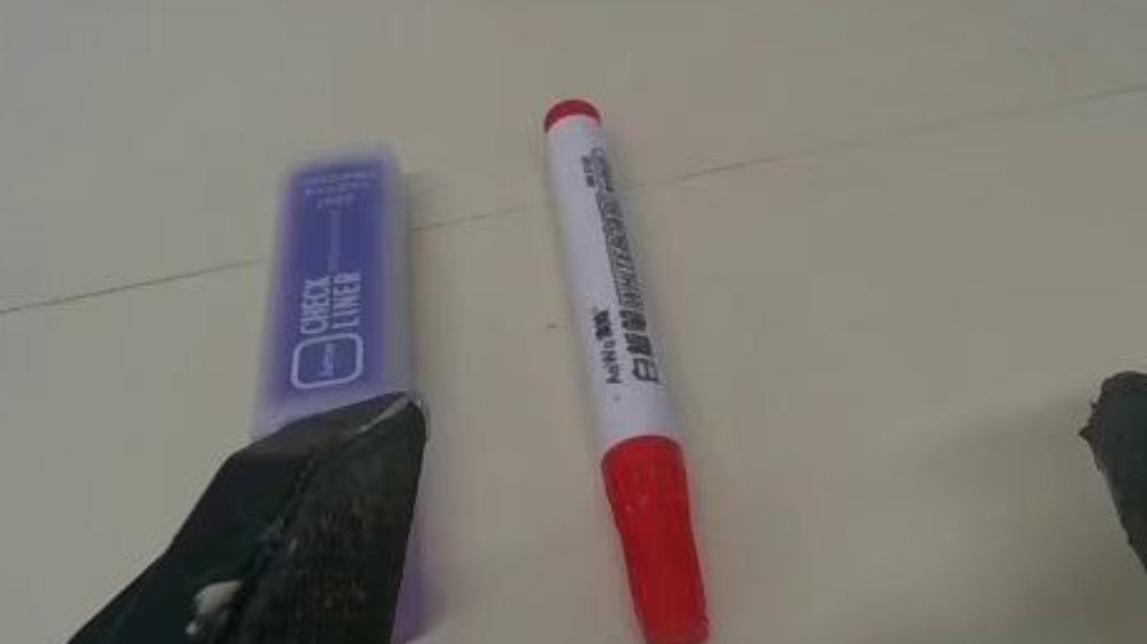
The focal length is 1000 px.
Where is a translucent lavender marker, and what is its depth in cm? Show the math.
Position in the image: (339, 269)
Edges: (269, 293), (407, 289)
Size in pixels = sqrt((407 - 269)^2 + (293 - 289)^2) = 138 px
Physical size: about 2.8 cm
Depth = focal length * physical size / size in pixels = 1000 * 2.8 / 138 = 20.3 cm
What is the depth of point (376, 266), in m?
0.213
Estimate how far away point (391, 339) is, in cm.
19.9
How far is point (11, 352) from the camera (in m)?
0.218
